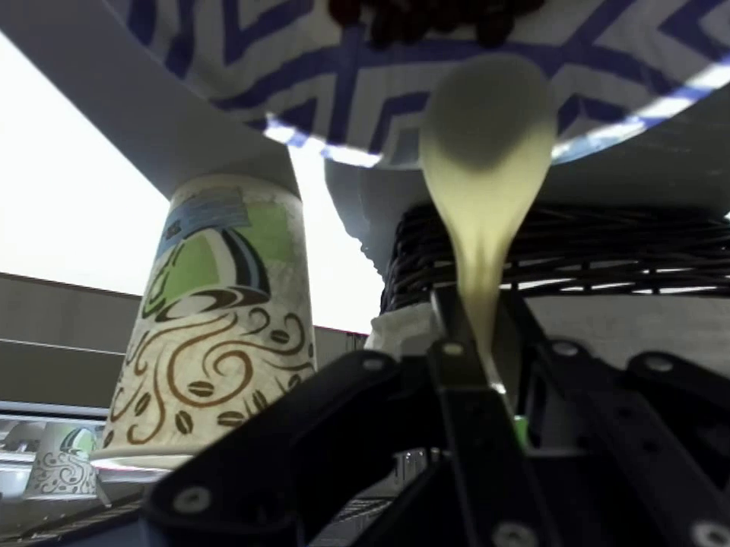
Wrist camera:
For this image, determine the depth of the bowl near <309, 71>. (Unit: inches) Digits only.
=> 5.4
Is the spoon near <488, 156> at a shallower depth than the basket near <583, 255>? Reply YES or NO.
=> YES
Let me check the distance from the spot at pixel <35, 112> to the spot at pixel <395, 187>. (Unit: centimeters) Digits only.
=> 13.9
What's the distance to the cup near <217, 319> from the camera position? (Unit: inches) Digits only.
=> 7.9
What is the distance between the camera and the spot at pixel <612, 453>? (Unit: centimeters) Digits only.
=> 8.7
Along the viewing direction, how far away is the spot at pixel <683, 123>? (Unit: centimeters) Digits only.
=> 19.9
